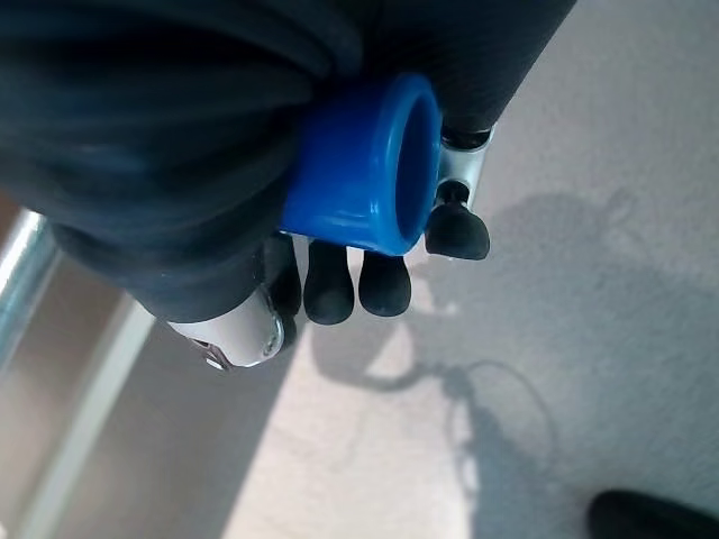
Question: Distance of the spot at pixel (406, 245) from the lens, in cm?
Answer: 8.4 cm

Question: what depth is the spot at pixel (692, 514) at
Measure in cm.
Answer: 31.1 cm

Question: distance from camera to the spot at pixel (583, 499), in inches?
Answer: 13.7 in

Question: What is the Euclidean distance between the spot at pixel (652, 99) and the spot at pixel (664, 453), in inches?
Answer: 17.1 in

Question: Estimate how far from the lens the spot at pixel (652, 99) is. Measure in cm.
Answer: 45.7 cm

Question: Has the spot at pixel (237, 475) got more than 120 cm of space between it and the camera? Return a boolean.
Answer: False

